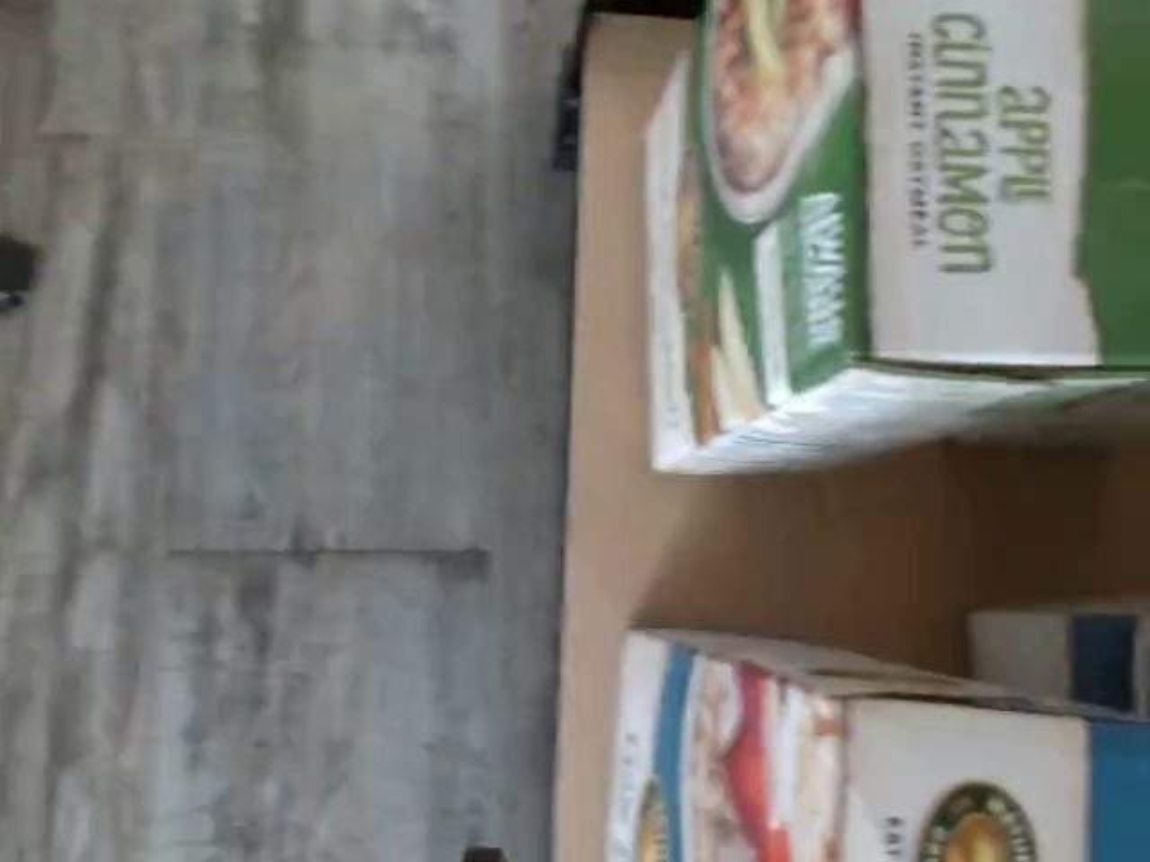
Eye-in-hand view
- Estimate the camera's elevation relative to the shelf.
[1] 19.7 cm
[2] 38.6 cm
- 2
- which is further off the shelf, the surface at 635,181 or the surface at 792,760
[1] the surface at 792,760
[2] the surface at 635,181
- 1
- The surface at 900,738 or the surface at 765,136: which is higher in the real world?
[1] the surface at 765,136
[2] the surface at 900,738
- 2
